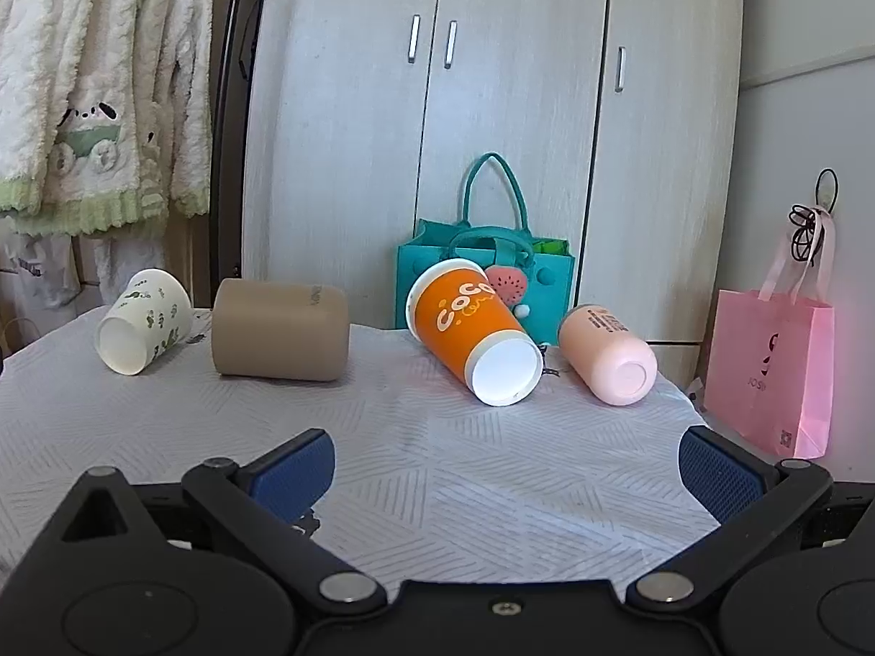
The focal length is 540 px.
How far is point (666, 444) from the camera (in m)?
0.38
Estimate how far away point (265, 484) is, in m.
0.09
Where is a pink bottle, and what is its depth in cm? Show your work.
Pixel: (611, 360)
Edges: (582, 378), (629, 331)
Apparent size = sqrt((629 - 582)**2 + (378 - 331)**2) = 66 px
Actual size ~ 5.4 cm
Depth = focal length * actual size / apparent size = 540 * 5.4 / 66 = 44.2 cm
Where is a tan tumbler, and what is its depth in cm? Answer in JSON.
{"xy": [268, 331], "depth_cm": 36.5}
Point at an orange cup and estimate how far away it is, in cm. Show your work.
Pixel: (455, 314)
Edges: (439, 360), (508, 310)
Apparent size = sqrt((508 - 439)**2 + (360 - 310)**2) = 85 px
Actual size ~ 7.0 cm
Depth = focal length * actual size / apparent size = 540 * 7.0 / 85 = 44.5 cm
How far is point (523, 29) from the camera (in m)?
0.98
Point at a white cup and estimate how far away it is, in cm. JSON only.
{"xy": [152, 318], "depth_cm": 36.5}
